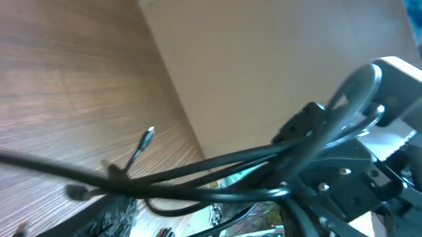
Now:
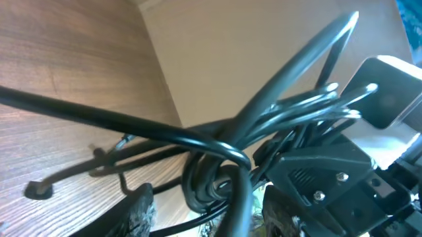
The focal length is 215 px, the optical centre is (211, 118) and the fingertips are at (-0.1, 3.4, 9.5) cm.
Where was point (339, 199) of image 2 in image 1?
[341, 189]
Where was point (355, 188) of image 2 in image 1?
[356, 179]
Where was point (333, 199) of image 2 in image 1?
[336, 189]
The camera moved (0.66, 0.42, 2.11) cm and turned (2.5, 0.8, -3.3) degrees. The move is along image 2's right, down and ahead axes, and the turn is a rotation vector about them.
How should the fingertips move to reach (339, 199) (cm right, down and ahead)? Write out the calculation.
In image 1: (341, 189)
Lens distortion: small
Corrected for the turn = (341, 189) rotated by (-2.5, -0.8, 3.3) degrees = (334, 206)
Parallax in y = 206 − 199 = 7 px, too small to triangulate
Depth ≈ 16.5 cm
Right of the camera ≈ 10.0 cm
Down from the camera ≈ 6.3 cm
Offset = (right, down, depth) − fingertips = (10.0, 6.3, 16.5) − (-0.1, 3.4, 9.5) = (10.1, 2.9, 7.0) cm
If I closed now, would that point be between the fingertips? no
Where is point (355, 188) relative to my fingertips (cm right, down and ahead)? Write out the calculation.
In image 1: (356, 179)
Lens distortion: small
Corrected for the turn = (356, 179) rotated by (-2.5, -0.8, 3.3) degrees = (350, 197)
Parallax in y = 197 − 188 = 9 px, too small to triangulate
Depth ≈ 16.5 cm
Right of the camera ≈ 11.3 cm
Down from the camera ≈ 5.4 cm
Offset = (right, down, depth) − fingertips = (11.3, 5.4, 16.5) − (-0.1, 3.4, 9.5) = (11.4, 2.0, 7.0) cm
If I closed now, would that point be between the fingertips? no
